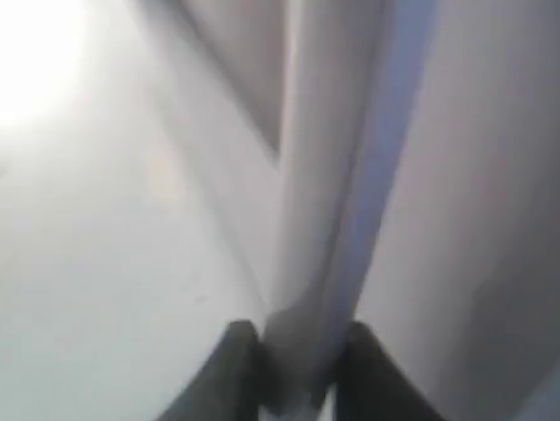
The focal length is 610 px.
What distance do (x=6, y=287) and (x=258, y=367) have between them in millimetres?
232

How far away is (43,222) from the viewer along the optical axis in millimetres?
331

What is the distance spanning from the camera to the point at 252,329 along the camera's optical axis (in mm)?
111

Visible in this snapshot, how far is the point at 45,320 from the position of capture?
0.285 m

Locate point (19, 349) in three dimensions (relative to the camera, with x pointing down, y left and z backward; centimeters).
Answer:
(6.1, 11.5, -27.3)

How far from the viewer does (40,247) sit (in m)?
0.317

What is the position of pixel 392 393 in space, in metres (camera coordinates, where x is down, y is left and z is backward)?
(0.027, -0.016, -0.090)

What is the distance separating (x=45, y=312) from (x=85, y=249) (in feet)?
0.136

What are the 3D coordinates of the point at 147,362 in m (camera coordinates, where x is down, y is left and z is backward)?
(0.066, 0.058, -0.268)

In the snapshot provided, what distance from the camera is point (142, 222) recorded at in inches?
13.05

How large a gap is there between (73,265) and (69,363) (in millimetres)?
58

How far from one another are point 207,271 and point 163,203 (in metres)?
0.058

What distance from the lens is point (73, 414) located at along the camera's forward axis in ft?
0.820

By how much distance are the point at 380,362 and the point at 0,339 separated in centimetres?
23.1

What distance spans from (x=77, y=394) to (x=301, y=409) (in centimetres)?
17.4

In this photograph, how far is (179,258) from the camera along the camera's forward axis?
0.311 m

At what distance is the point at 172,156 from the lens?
0.368 m

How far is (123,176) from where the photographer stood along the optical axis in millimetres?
359
